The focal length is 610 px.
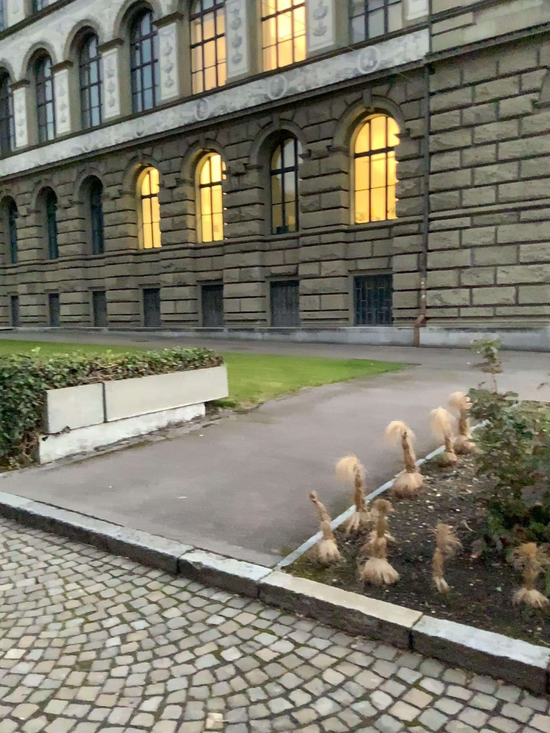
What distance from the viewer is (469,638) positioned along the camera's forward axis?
2.56m

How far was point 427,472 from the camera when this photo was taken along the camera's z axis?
4.41 meters

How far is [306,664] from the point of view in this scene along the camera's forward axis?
8.46ft

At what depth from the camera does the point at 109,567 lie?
3.62 metres

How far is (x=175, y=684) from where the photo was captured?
2477 millimetres

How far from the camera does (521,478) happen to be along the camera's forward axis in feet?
10.4

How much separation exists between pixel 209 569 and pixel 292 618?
672 millimetres

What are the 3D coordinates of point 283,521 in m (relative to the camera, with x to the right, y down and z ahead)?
(0.06, 1.07, 4.00)

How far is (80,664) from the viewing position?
264 cm

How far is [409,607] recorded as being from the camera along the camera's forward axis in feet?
9.30

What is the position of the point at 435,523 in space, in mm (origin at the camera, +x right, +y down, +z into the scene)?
(923, 946, 3463)

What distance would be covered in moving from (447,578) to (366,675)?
753 mm

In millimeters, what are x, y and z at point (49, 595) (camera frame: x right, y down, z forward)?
(-1219, 1284, 3281)

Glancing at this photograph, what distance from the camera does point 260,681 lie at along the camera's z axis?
2477 mm

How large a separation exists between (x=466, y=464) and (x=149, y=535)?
2.25m
